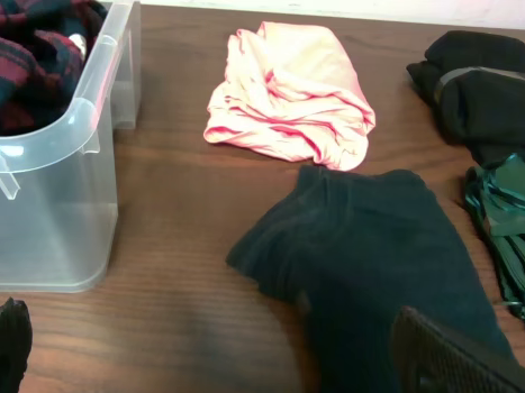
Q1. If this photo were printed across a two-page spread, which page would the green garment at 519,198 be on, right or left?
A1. right

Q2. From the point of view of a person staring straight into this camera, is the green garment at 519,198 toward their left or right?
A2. left

